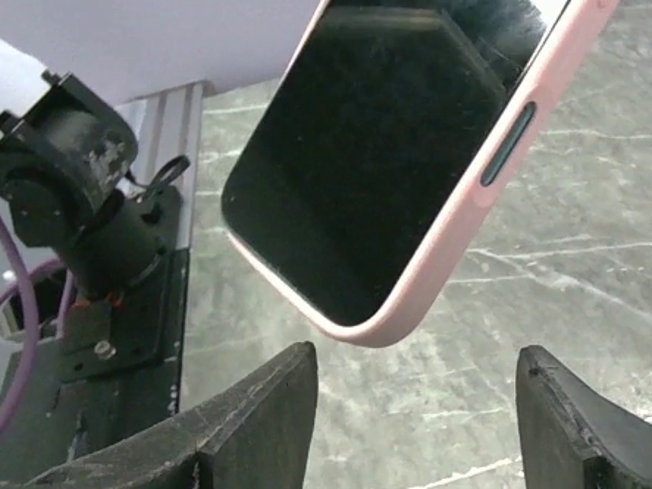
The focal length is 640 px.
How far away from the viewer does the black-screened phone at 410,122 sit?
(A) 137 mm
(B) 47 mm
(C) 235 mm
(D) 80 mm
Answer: (A)
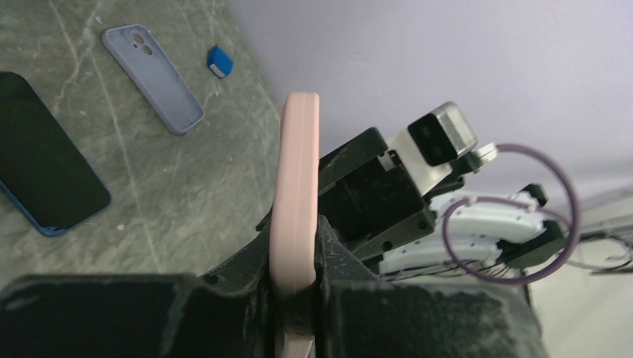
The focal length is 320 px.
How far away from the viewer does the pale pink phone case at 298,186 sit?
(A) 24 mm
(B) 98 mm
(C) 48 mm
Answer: (B)
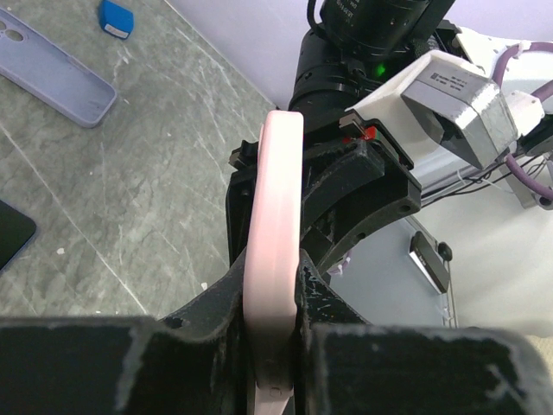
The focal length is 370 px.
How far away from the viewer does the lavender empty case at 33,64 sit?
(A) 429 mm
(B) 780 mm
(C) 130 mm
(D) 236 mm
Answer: (A)
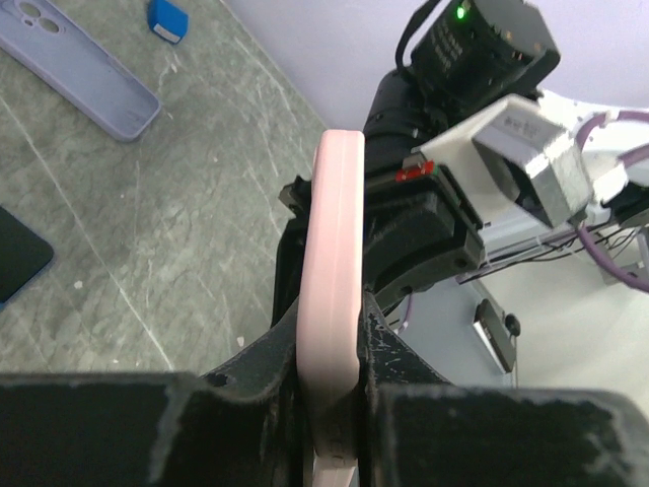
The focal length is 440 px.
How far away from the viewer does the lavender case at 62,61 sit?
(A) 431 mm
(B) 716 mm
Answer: (A)
